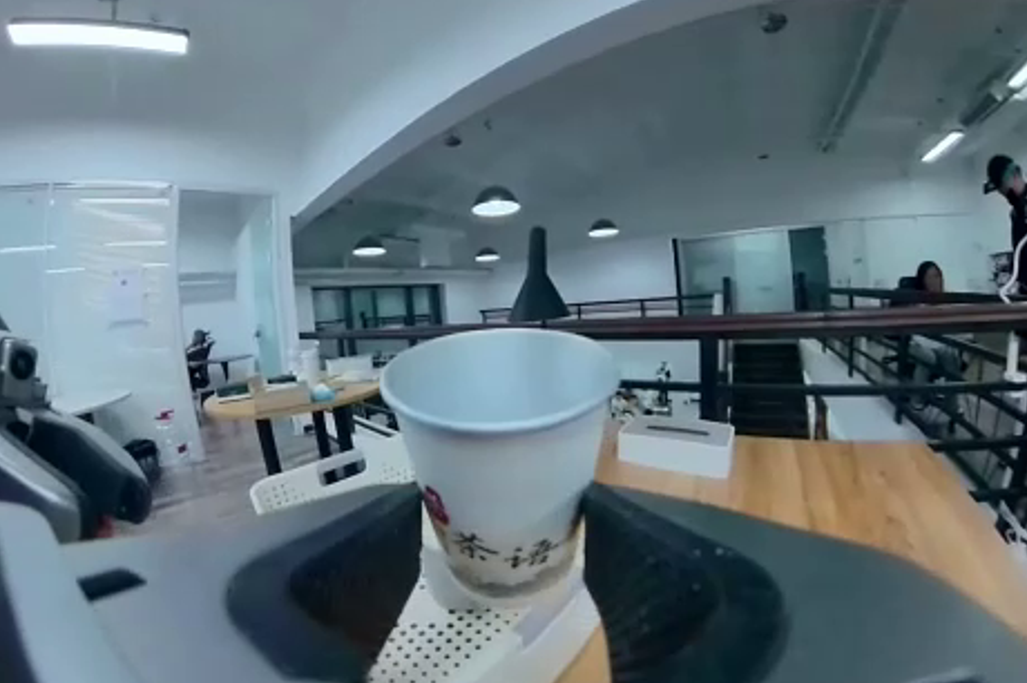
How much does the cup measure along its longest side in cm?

7.0

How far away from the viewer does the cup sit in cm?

6.0

